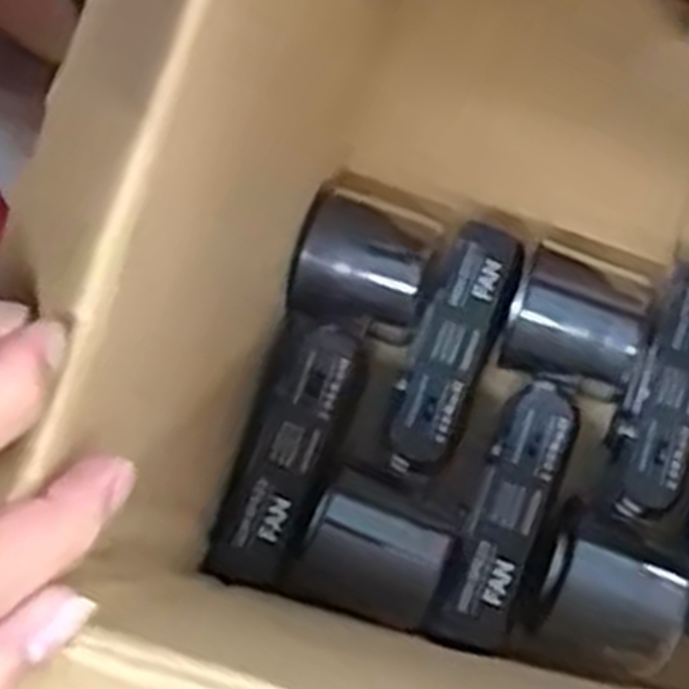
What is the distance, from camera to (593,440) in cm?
53.6

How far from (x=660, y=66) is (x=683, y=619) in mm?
255

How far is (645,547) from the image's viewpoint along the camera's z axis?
495 mm

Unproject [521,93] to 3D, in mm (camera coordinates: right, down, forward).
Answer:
(85, -120, 573)

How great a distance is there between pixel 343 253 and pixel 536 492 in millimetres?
126

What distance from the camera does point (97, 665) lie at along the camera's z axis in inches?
10.70

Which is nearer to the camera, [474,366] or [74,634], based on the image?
[74,634]

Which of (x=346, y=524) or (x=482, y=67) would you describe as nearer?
(x=346, y=524)

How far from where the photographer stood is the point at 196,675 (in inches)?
10.68

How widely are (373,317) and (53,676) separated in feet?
0.914

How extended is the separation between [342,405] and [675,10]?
0.253 m

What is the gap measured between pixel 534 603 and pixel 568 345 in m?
0.105

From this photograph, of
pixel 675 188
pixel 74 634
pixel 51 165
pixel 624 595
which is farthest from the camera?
pixel 675 188

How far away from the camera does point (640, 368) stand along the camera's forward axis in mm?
505

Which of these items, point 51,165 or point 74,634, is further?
point 51,165

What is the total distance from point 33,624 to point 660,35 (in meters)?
0.427

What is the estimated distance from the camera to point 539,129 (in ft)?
1.869

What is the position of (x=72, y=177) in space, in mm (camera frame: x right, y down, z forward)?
(-93, -58, 424)

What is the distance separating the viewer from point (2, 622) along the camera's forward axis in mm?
262

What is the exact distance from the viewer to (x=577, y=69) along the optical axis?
573 mm

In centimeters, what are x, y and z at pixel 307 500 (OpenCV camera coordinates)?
(-1.4, 6.2, 49.9)

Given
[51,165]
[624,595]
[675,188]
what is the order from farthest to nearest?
[675,188] → [624,595] → [51,165]

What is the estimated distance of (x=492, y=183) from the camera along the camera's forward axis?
56.5 cm
